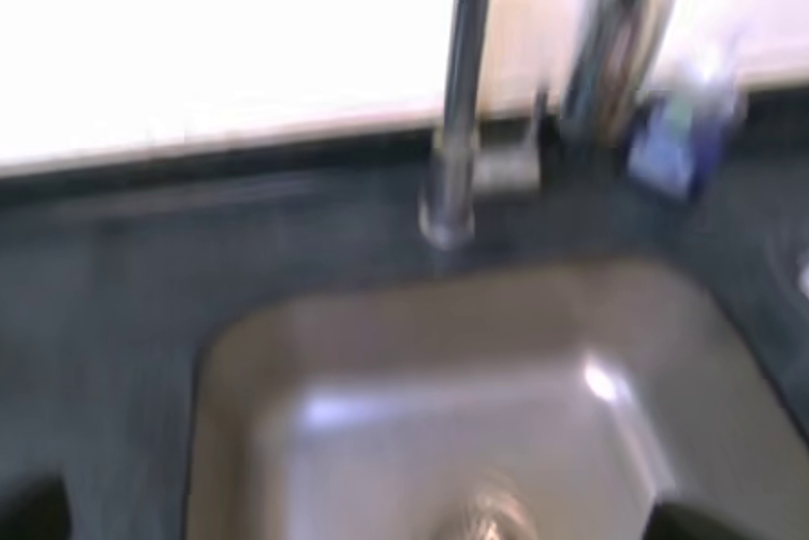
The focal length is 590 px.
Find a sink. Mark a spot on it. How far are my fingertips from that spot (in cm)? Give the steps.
Where the fingertips would meet: at (357, 515), depth ≈ 9.7 cm
Sink: at (248, 391), depth ≈ 44.3 cm
Ahead = object depth - fingertip depth = 44.3 - 9.7 = 34.6 cm
Right of the fingertips ≈ -8.0 cm
Down from the fingertips ≈ 2.9 cm
Straight-line distance = √(ahead² + right² + down²) = √(34.6² + (-8.0)² + 2.9²) = 35.6 cm
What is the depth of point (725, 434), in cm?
40.0
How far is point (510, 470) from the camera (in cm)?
39.8
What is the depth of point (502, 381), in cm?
43.8
